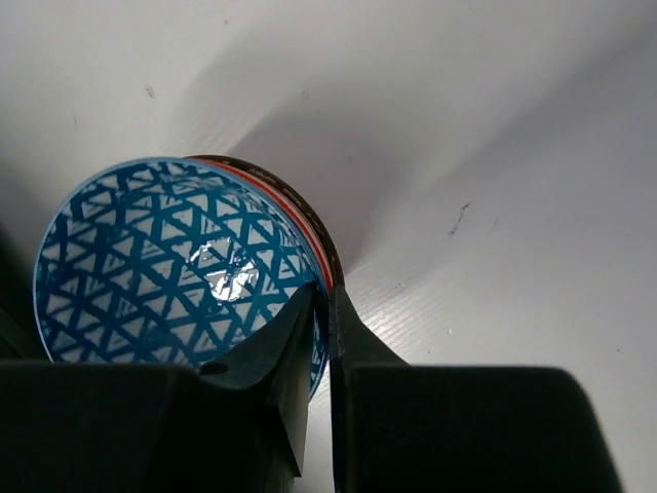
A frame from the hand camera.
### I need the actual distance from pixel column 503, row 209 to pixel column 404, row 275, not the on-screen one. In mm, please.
roughly 61 millimeters

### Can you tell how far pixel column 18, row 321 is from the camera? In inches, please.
roughly 9.1 inches

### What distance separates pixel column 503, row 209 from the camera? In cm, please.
roughly 20.4 centimeters

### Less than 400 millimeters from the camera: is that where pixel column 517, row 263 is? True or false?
true

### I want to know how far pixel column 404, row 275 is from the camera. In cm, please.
roughly 22.2 centimeters

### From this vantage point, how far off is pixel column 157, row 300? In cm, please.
roughly 19.1 centimeters

